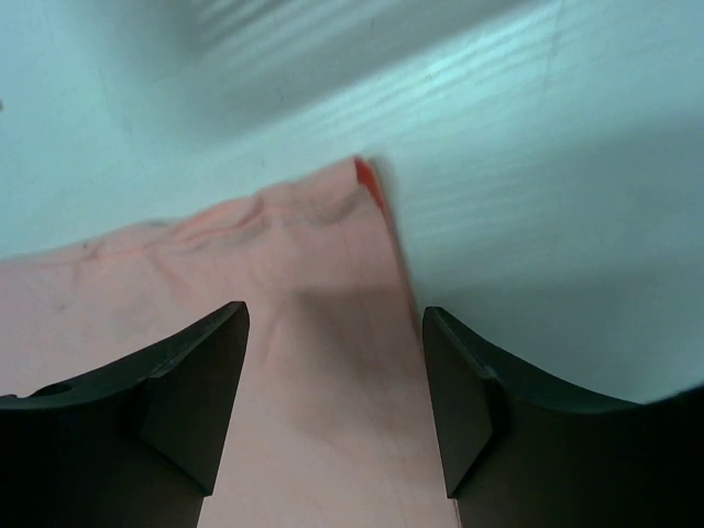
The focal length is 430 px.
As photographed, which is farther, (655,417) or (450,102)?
(450,102)

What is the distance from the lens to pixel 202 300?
19.4 cm

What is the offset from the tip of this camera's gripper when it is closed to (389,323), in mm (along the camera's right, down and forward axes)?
(20, 3, 10)

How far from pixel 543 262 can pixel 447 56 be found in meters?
0.068

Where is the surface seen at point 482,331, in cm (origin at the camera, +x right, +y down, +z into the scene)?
(4.4, 2.1, 14.6)

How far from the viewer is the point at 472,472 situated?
0.300 feet

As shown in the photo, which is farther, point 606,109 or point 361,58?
point 361,58

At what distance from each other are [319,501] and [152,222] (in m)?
0.151

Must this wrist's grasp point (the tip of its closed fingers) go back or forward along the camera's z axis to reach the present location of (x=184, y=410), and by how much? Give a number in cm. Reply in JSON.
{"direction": "back", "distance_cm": 5.3}

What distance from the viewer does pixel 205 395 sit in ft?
0.359

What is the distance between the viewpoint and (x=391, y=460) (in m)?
0.178

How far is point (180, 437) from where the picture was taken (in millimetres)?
95

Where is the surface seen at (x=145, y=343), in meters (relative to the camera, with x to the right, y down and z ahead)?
(-0.105, 0.037, 0.219)

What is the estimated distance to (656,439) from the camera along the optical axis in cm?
4.2

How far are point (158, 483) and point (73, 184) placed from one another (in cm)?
17.6

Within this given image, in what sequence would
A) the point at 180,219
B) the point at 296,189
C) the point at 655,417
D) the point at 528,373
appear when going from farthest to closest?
the point at 180,219
the point at 296,189
the point at 528,373
the point at 655,417

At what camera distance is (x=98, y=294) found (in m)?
0.222

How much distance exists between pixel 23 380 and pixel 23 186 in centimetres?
13.8

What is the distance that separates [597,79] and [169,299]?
0.611ft

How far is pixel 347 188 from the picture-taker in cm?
15.0

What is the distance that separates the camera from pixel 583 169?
0.120 meters

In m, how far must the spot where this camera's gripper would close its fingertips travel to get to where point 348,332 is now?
0.021

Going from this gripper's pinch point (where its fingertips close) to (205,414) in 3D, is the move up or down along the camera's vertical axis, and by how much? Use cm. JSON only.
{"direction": "down", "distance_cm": 2.0}

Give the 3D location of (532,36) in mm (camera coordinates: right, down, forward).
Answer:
(49, -63, 115)

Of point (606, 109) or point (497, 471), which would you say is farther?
point (606, 109)

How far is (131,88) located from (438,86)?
126mm

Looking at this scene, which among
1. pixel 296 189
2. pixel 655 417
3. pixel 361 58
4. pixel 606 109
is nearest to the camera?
pixel 655 417
